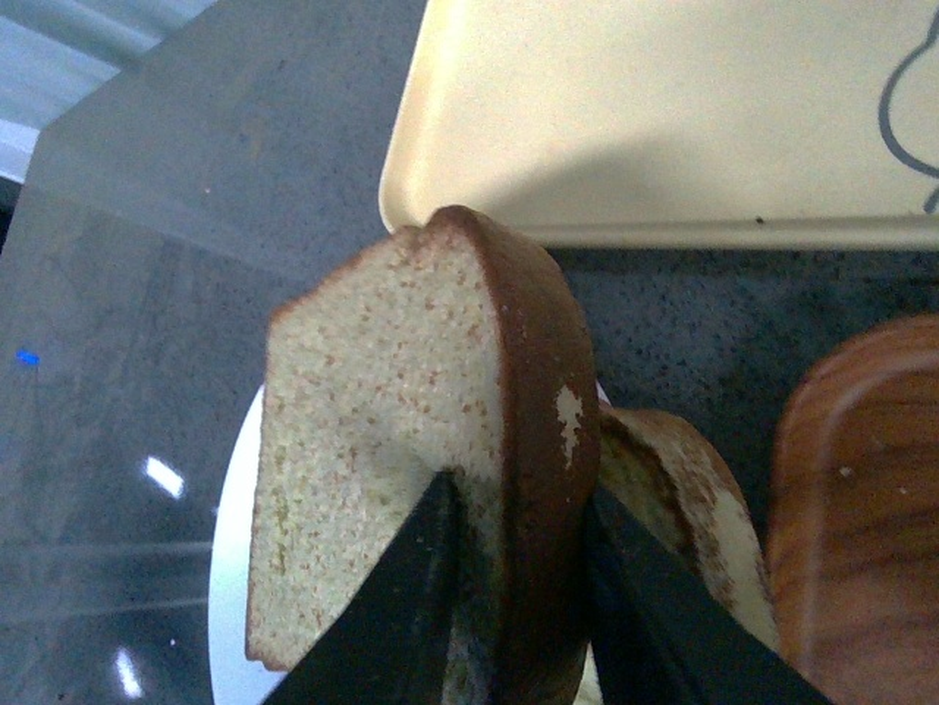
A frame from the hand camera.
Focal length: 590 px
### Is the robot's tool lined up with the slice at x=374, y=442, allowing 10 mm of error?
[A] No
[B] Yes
A

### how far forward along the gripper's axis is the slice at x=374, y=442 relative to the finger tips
14 mm

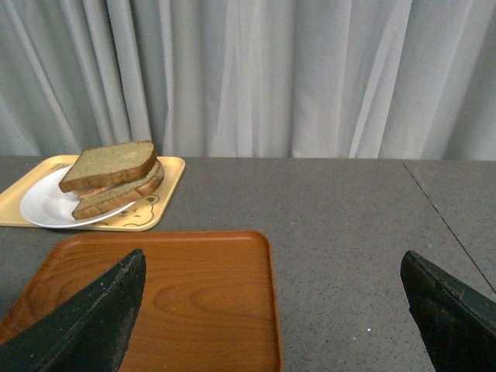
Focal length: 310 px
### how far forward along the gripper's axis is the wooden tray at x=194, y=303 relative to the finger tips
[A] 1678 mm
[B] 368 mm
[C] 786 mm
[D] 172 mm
D

